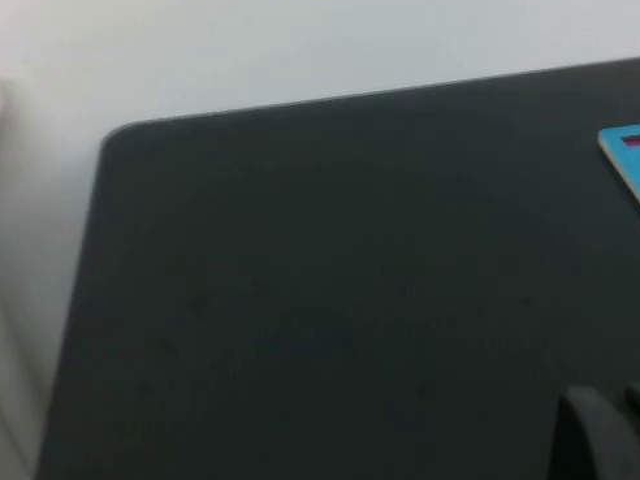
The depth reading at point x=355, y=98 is 23.1 inches.
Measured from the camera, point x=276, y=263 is 17.5 inches away.
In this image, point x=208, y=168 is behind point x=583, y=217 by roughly 2.9 inches.
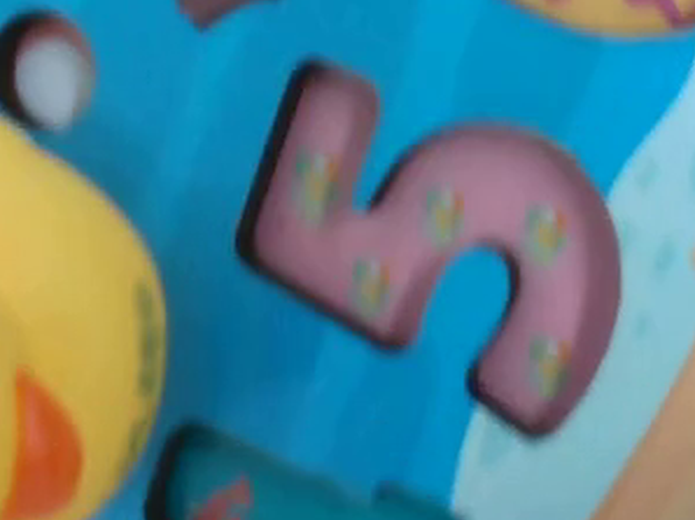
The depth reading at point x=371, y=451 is 5.0 inches.
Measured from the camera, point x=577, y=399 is 4.7 inches away.
